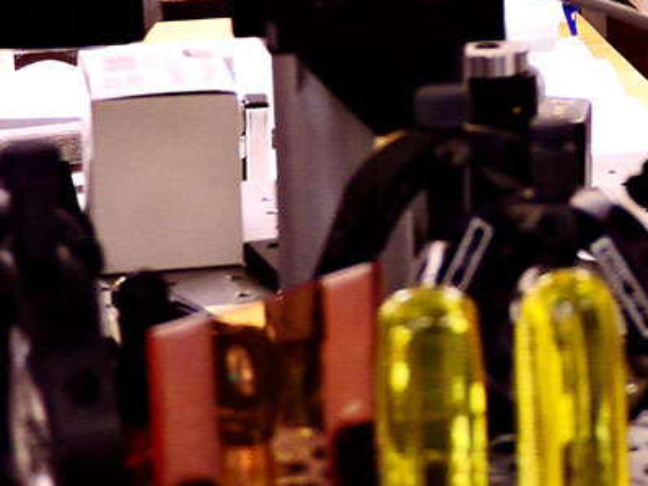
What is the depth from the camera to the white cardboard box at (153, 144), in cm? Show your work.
Opposite edges: (160, 43), (158, 271)
Actual size parallel to the image plane ~ 13.1 cm
Size in pixels = sqrt((160 - 158)**2 + (271 - 43)**2) = 228 px
Focal length ~ 4280 px
Distance from the camera = focal length * actual size / size in pixels = 4280 * 13.1 / 228 = 245.9 cm
